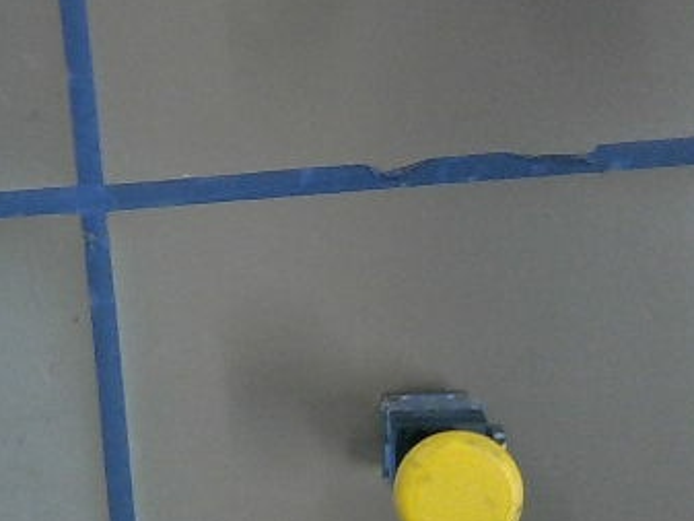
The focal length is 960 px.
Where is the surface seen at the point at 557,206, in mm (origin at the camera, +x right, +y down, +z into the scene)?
(84, -22, 394)

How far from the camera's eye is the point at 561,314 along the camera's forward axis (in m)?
0.401

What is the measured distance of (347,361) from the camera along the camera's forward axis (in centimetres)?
40.0

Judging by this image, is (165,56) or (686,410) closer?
(165,56)

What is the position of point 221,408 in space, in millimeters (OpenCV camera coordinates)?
(-53, 62, 400)

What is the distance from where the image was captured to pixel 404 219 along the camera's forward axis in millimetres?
392

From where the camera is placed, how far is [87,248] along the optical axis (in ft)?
1.268

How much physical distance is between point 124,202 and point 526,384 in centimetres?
18.1

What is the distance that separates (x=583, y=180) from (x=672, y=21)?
2.75 inches

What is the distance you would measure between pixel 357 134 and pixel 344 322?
77 millimetres

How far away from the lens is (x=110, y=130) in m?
0.380

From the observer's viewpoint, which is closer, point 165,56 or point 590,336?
point 165,56

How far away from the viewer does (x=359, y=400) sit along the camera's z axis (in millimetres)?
403

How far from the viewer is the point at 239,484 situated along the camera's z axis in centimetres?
40.6

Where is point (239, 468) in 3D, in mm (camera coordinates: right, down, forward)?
(-45, 88, 404)

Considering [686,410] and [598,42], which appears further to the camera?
[686,410]

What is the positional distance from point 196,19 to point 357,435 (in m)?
0.183

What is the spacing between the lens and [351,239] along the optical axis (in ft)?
1.287

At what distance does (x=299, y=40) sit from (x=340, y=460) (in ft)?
0.572

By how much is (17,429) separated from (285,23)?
7.97 inches

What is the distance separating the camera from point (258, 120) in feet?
1.256
